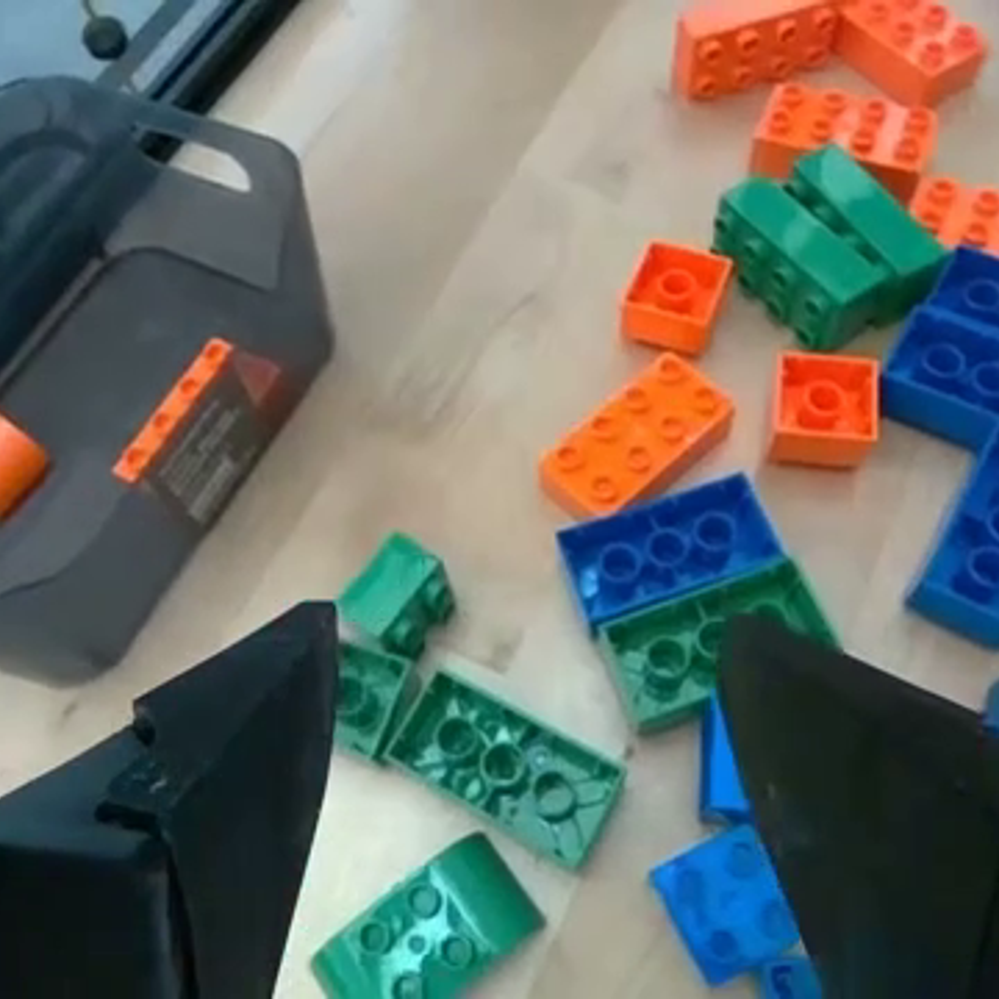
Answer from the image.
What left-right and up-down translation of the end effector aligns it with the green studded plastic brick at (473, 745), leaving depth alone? You'd go 0.2 in to the left and 4.1 in down.
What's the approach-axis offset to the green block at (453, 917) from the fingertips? It's 4.1 in.
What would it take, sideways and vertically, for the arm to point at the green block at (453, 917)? About 0.4 in to the left and 5.6 in down.
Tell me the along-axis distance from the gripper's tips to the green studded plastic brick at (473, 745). The green studded plastic brick at (473, 745) is 5.3 in ahead.
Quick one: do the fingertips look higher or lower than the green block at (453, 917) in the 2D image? In the 2D image, the fingertips appear higher than the green block at (453, 917).
